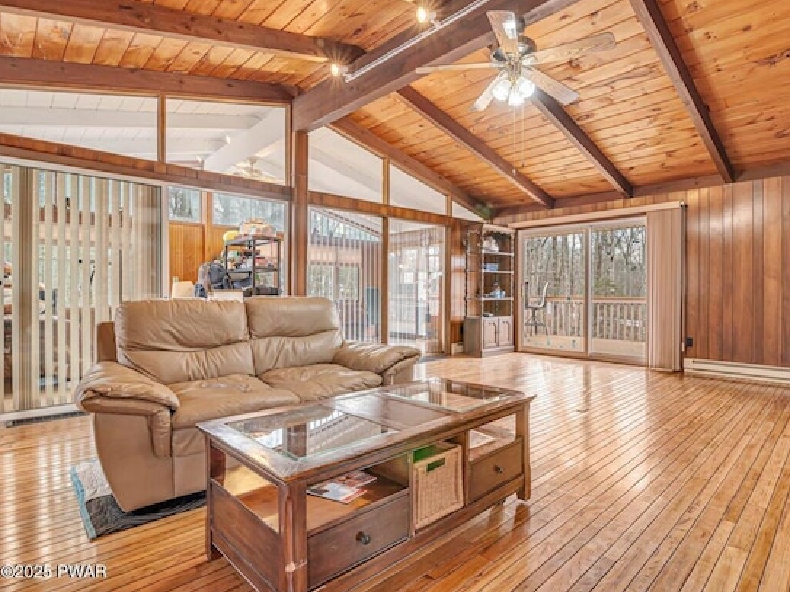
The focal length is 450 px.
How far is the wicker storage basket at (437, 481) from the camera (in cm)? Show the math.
Edge pixels: (436, 444), (438, 520)
Actual span ≈ 29.1 cm
Span in the image = √((438 - 436)² + (520 - 444)²) = 76 px
Depth = focal length · actual span / span in the image = 450 · 29.1 / 76 = 172.3 cm
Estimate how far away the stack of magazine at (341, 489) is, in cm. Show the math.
Edge pixels: (314, 496), (374, 475)
Actual span ≈ 24.0 cm
Span in the image = √((374 - 314)² + (496 - 475)²) = 64 px
Depth = focal length · actual span / span in the image = 450 · 24.0 / 64 = 168.8 cm
